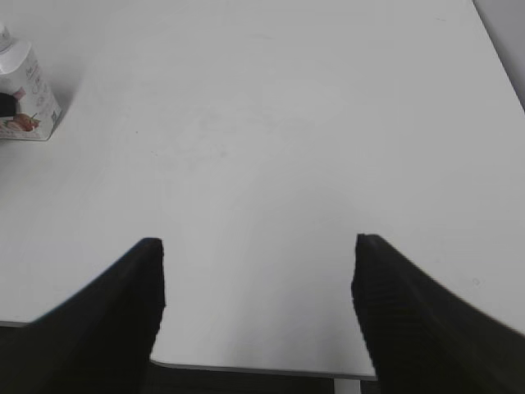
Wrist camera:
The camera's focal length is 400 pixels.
Do the gripper's fingertips sit within 0.7 meters of the bottle, measured in a straight line? -> Yes
Are the fingertips left or right of the round white cap at x=6, y=40 from this viewpoint? -> right
The bottle doesn't move. Which direction in the frame, up or down, does the round white cap at x=6, y=40 have to travel to reach it? -> down
